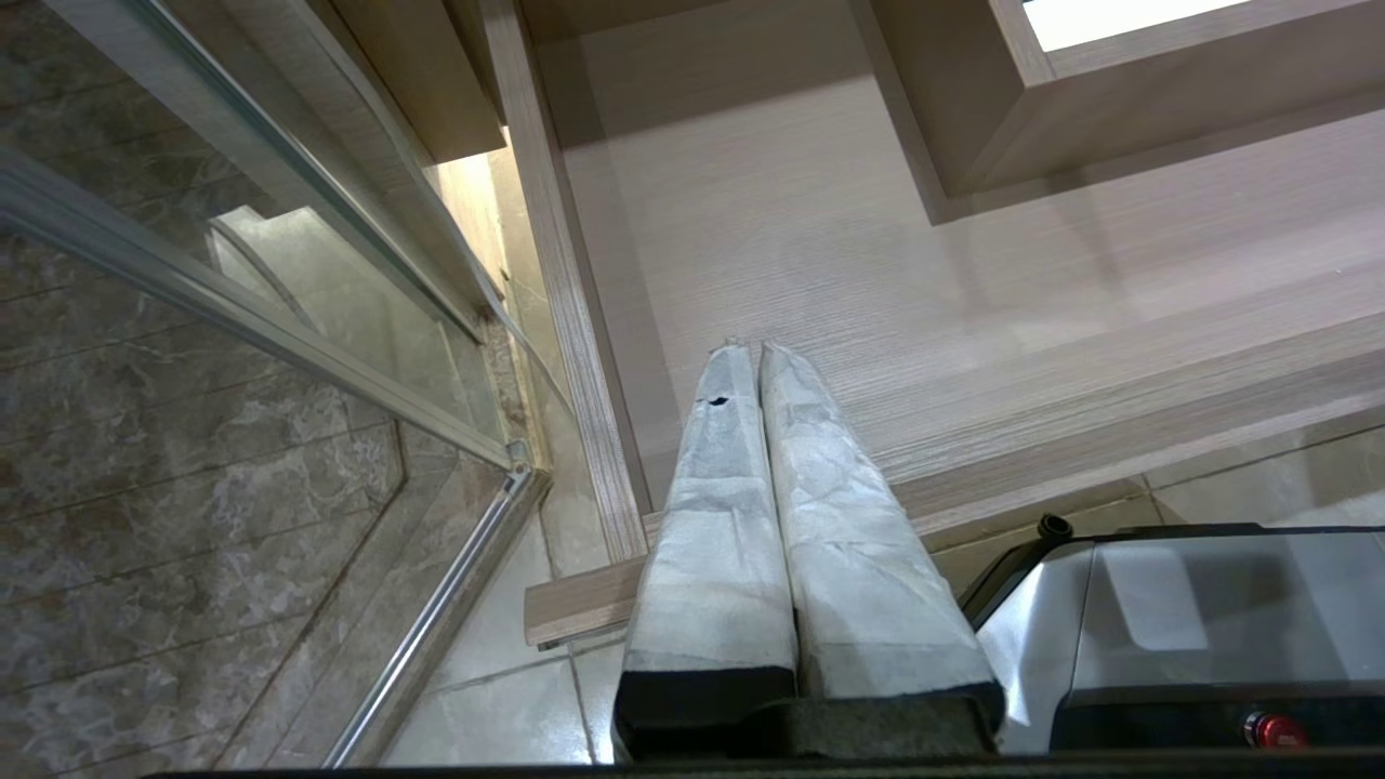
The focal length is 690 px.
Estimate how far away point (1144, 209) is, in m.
0.461
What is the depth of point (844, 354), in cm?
43.4
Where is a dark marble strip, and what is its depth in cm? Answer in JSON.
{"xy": [152, 526], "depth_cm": 63.0}
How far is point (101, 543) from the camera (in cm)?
62.8
